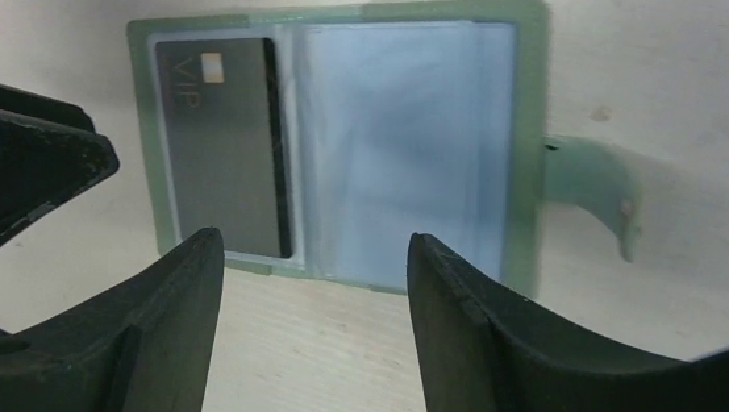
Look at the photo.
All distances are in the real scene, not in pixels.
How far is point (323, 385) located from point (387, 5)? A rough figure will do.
16 cm

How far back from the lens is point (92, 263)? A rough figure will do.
28 cm

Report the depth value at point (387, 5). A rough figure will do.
19 cm

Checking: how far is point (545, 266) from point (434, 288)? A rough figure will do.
10 cm

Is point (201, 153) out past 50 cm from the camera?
no

